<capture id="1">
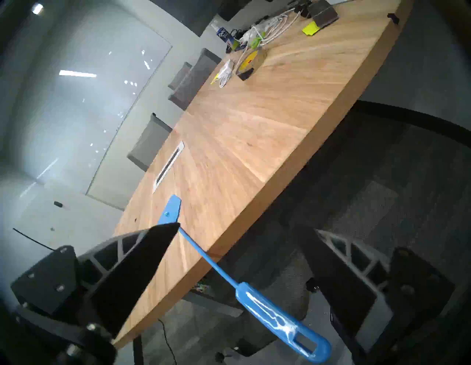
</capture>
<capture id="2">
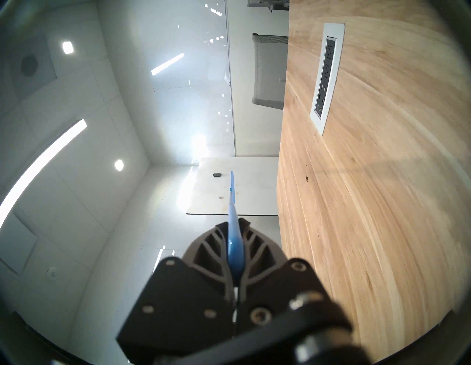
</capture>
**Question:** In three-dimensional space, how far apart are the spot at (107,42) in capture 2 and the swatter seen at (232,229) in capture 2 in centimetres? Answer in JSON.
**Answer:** {"value_cm": 347.7}

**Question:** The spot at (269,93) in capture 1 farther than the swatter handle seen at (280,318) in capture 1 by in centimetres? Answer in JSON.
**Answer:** {"value_cm": 22.5}

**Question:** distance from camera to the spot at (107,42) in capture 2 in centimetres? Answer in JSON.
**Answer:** {"value_cm": 217.3}

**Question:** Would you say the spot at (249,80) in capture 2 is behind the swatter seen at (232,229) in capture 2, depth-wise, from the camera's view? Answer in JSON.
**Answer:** {"value": true}

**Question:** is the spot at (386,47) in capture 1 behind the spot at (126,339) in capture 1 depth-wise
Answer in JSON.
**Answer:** {"value": false}

